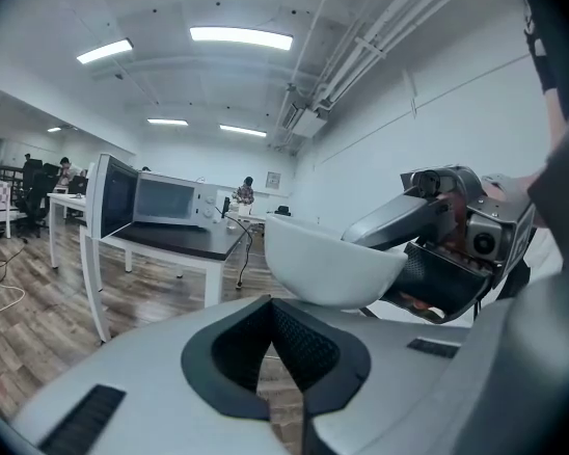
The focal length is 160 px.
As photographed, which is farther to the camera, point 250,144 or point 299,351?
point 250,144

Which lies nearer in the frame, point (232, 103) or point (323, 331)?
point (323, 331)

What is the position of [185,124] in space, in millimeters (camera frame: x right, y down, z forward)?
(-2540, -2657, 3106)

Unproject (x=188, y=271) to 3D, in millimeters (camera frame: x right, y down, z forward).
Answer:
(-1206, 576, 1757)

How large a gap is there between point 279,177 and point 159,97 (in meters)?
4.101

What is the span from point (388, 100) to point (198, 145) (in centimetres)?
491.3

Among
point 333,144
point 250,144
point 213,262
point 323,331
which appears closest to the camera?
point 323,331

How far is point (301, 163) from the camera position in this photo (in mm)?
4335

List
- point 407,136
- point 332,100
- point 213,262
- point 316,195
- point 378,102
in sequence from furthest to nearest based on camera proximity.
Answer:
1. point 316,195
2. point 332,100
3. point 378,102
4. point 407,136
5. point 213,262

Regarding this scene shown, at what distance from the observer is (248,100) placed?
284.0 centimetres

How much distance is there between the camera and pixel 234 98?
2.775 metres

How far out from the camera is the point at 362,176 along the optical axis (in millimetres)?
1933

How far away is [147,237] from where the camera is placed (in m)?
0.461

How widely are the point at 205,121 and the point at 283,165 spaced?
9.239ft

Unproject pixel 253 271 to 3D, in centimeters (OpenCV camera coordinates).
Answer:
(-45.0, 66.2, 227.0)

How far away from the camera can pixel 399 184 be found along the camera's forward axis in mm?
1370

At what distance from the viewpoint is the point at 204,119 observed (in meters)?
3.661

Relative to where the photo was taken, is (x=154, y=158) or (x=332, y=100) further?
(x=154, y=158)

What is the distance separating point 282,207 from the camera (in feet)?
15.322

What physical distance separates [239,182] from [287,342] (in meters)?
4.931

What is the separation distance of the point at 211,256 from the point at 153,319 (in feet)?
3.329

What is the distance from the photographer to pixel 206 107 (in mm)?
3102

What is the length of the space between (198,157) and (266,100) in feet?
8.934
